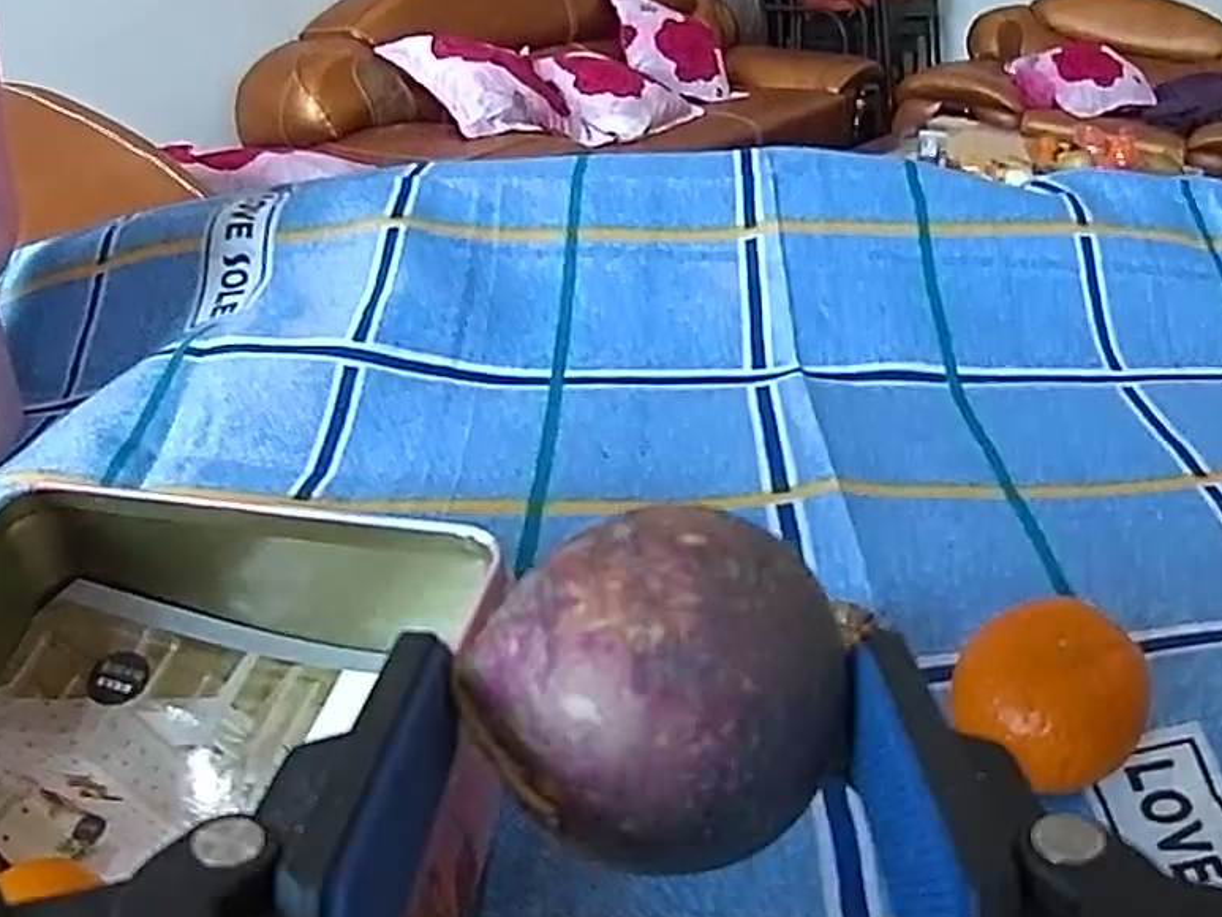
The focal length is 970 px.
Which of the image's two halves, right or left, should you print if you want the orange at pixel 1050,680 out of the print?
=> left
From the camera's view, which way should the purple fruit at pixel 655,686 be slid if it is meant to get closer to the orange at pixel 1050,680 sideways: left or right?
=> right
